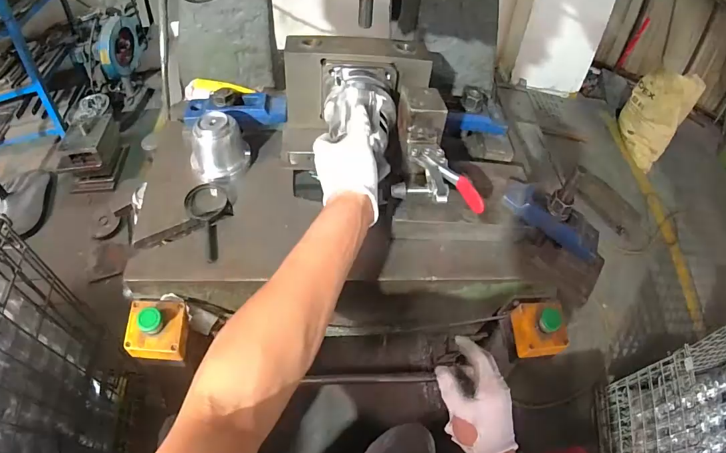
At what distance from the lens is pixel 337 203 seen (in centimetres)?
40.0

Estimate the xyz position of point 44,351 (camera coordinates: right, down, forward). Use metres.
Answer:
(-0.570, 0.221, 0.555)

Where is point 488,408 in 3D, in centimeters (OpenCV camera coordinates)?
(13.9, 18.1, 38.5)

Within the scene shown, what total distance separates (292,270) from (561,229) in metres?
0.371

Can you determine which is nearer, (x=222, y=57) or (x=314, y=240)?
(x=314, y=240)

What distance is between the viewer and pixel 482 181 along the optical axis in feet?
1.882

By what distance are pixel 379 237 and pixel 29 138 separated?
186.8cm

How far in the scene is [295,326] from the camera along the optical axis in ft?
1.104

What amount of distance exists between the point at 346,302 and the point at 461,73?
1.560 feet

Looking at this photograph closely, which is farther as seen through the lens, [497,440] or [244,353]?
[497,440]

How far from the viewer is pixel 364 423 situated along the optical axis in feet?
3.680

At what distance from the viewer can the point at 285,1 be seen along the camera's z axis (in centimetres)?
173.5

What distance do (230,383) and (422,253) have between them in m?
0.313

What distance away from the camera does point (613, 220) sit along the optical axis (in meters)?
1.494

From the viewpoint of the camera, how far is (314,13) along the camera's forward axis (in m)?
1.751

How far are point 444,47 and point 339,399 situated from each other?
3.154ft

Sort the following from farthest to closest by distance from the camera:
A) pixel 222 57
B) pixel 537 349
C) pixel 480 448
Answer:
1. pixel 222 57
2. pixel 537 349
3. pixel 480 448

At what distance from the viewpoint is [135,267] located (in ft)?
1.540

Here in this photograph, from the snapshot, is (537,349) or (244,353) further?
(537,349)

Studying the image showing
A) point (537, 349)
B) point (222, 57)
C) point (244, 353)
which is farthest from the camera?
point (222, 57)

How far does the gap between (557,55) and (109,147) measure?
2257mm

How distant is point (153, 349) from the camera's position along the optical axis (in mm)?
452

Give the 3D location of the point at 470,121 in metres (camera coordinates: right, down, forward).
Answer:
(0.181, -0.171, 0.643)
